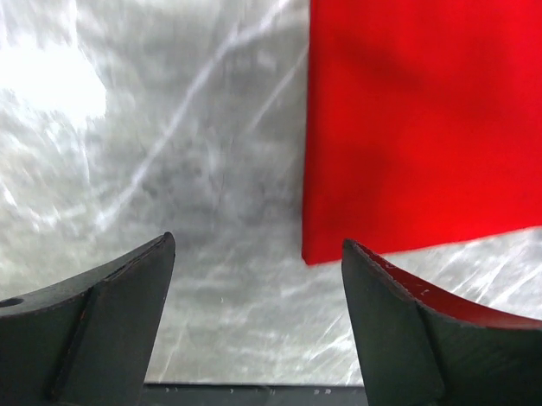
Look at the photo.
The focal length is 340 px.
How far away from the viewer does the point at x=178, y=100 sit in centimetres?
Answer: 14.3 cm
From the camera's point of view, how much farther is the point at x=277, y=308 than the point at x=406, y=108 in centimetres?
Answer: 5.4 cm
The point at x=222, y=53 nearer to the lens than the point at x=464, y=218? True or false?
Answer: true
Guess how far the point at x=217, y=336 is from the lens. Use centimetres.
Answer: 22.0 cm
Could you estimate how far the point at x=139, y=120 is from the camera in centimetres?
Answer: 14.3 cm
